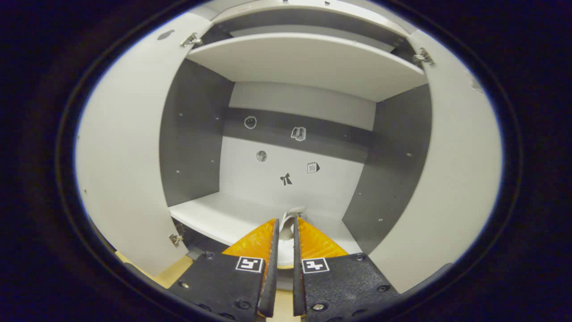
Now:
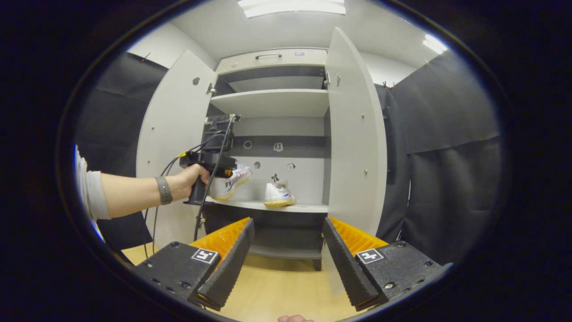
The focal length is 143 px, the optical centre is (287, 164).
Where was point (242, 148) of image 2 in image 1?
[242, 126]
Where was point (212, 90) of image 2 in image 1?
[196, 41]
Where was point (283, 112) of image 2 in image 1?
[316, 81]
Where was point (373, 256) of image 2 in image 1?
on the gripper
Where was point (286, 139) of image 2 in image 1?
[313, 123]
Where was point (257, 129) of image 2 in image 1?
[269, 101]
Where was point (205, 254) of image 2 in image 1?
on the gripper
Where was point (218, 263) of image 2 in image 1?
on the gripper
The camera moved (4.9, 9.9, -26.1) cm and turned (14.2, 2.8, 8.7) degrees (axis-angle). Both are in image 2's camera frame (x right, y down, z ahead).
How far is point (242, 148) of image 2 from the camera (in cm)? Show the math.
Same point in image 1: (242, 126)
Lens distortion: too large to triangulate
Depth by eye ≈ 73.6 cm
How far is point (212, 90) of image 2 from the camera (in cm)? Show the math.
Same point in image 1: (196, 41)
Lens distortion: too large to triangulate
Depth by eye ≈ 45.8 cm
